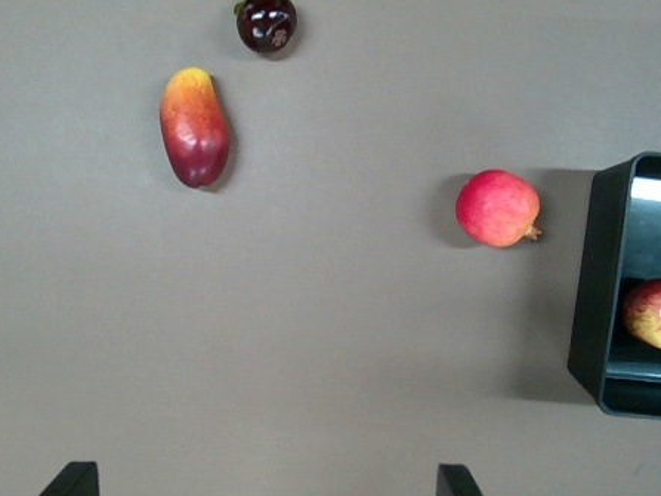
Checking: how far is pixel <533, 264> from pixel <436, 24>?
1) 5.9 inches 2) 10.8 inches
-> 2) 10.8 inches
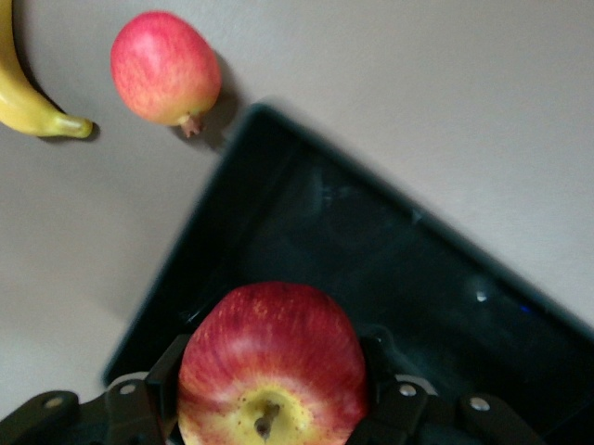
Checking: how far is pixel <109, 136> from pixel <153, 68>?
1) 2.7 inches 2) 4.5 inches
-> 2) 4.5 inches
